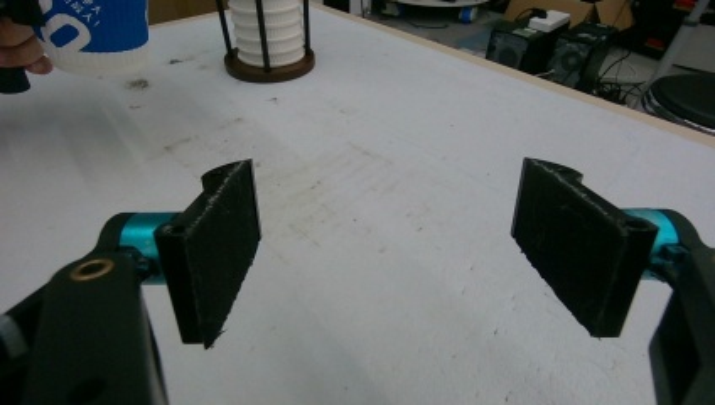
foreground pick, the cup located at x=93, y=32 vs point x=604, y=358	Point x=604, y=358.
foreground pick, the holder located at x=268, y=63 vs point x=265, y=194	Point x=265, y=194.
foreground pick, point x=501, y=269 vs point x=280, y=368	Point x=280, y=368.
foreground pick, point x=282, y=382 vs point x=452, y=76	Point x=282, y=382.
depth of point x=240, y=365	17.9 centimeters.
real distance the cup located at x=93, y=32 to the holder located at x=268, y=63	20.3 centimeters.
